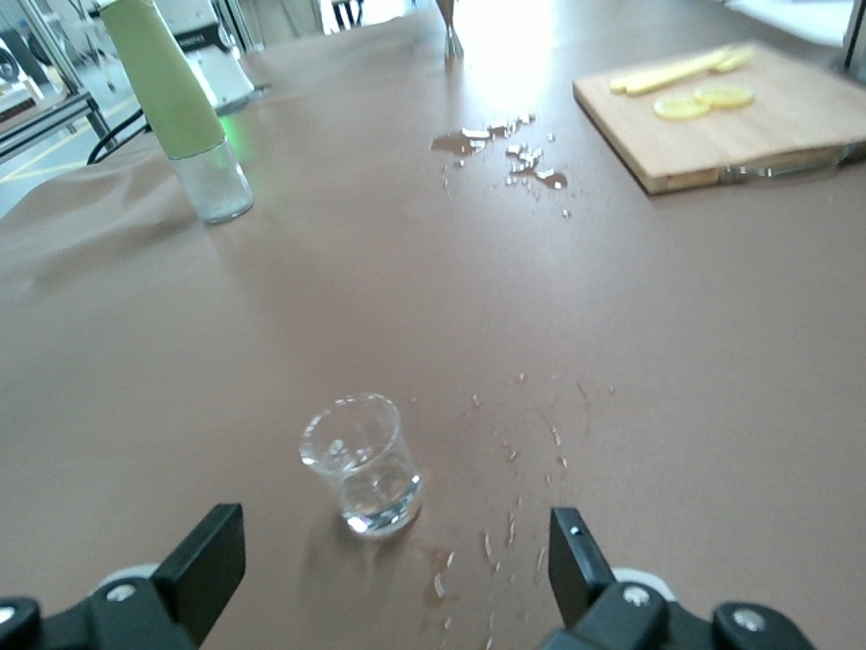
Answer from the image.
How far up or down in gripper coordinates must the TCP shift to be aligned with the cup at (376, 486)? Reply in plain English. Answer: Shift 1.0 inches down.
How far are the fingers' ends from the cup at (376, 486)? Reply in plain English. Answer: I estimate 3.4 inches.
